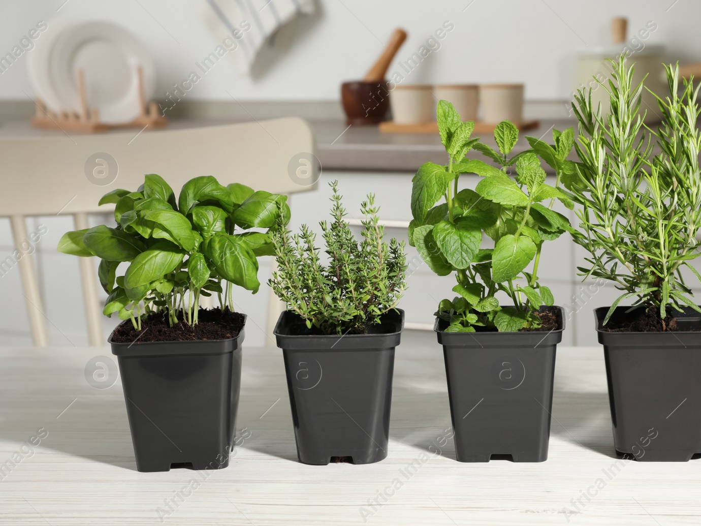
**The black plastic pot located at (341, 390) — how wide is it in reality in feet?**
Approx. 0.4 feet

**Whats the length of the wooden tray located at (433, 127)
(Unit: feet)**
Approx. 0.9 feet

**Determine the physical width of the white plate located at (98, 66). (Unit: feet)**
Approx. 0.8 feet

